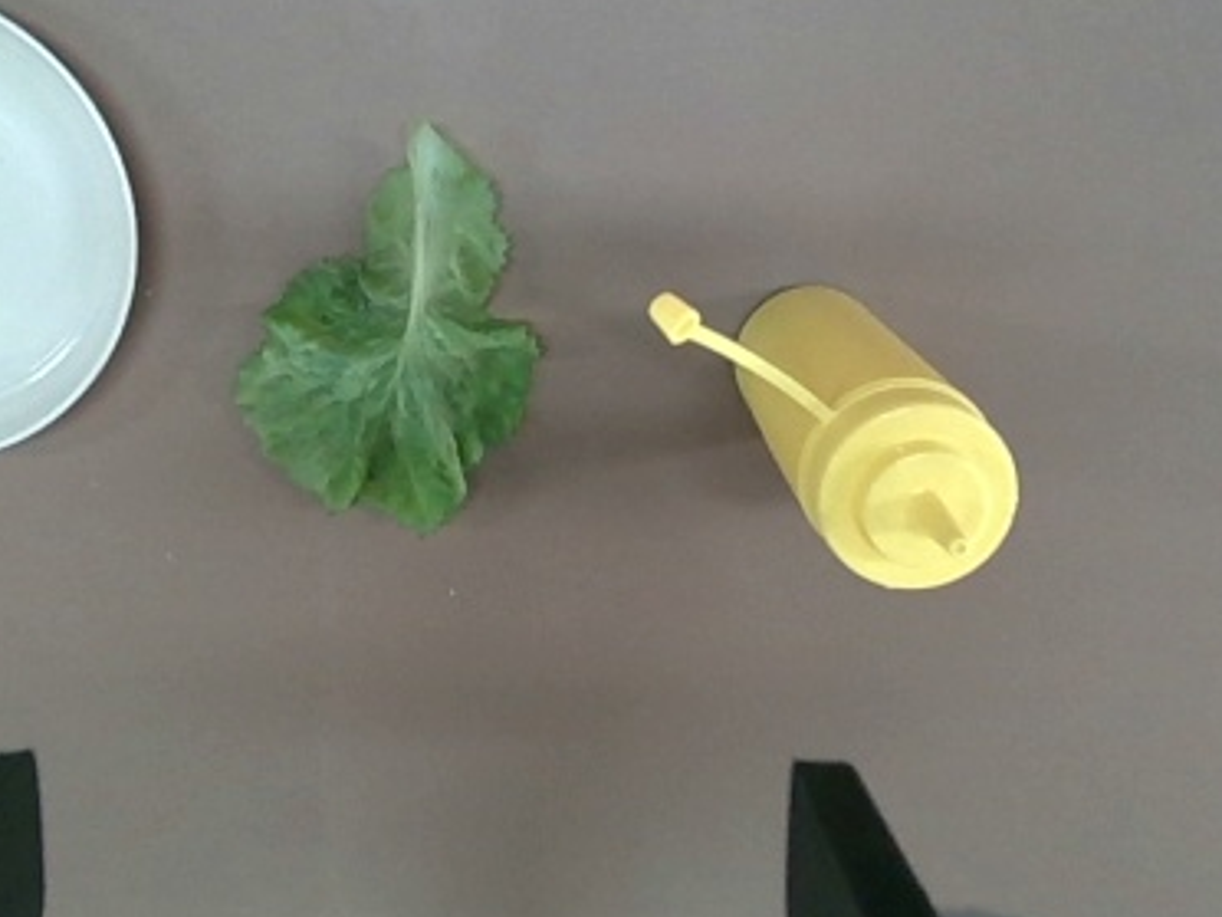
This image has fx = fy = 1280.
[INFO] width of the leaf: 13.8 cm
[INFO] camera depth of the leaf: 53.2 cm
